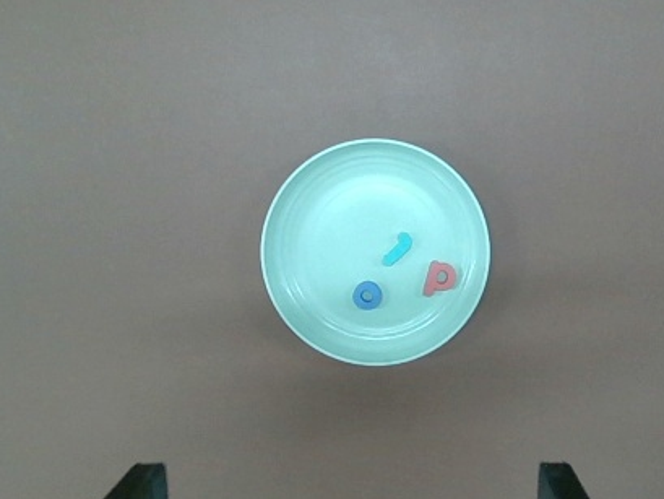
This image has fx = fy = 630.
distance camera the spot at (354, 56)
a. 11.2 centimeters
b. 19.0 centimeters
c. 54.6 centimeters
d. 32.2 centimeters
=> c
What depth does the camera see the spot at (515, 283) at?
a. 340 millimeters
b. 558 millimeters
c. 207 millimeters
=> b
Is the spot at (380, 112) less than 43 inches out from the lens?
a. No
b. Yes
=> b
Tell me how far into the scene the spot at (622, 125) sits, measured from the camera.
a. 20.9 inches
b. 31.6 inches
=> a
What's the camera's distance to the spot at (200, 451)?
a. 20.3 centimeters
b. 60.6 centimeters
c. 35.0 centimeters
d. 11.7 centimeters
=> b
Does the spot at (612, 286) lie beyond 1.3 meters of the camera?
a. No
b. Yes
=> a
